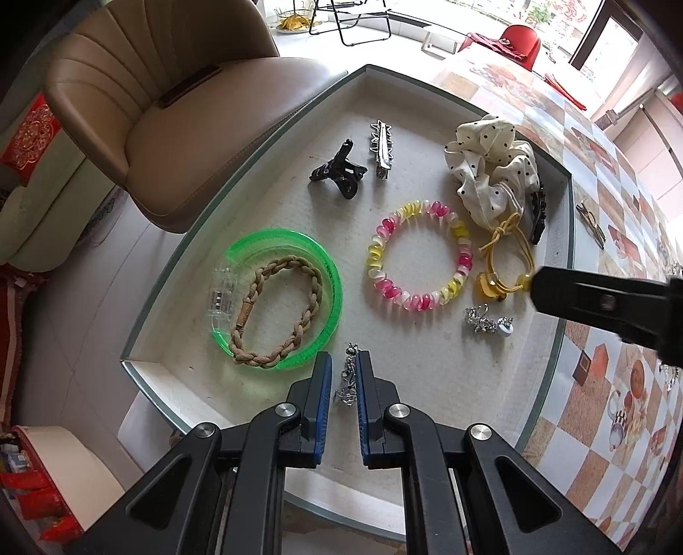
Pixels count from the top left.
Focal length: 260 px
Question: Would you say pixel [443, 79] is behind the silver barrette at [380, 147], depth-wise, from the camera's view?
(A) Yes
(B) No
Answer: (A)

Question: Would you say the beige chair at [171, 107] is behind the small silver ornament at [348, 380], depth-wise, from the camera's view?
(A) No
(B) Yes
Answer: (B)

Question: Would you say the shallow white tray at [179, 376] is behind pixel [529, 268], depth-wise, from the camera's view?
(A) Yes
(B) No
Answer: (B)

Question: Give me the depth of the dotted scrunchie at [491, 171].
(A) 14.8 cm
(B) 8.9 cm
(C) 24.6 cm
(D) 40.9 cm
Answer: (A)

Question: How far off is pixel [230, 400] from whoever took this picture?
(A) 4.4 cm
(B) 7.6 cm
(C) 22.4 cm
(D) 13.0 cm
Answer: (D)

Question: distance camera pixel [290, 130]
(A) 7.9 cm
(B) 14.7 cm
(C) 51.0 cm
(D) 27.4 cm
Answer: (B)

